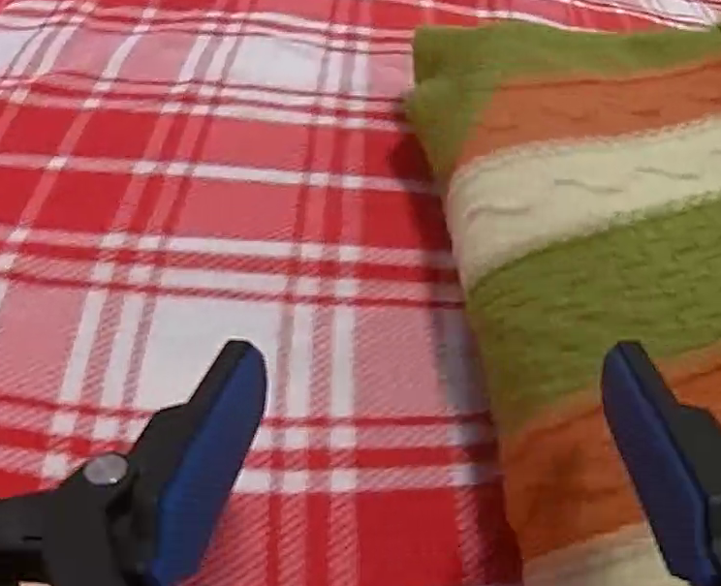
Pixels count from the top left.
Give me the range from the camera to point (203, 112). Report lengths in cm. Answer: 25.9
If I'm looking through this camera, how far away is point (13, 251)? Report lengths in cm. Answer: 19.9
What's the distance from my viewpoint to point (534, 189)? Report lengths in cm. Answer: 19.0
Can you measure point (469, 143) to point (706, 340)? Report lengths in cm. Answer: 11.2
